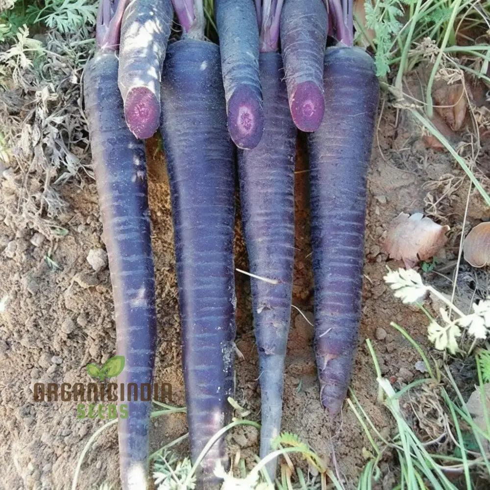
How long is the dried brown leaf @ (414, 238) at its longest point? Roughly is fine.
4 cm
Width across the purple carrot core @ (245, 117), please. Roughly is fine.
2 cm
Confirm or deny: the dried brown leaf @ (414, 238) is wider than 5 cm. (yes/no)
No
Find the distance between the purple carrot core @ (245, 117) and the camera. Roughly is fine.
46 cm
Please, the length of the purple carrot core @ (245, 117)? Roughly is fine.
4 cm
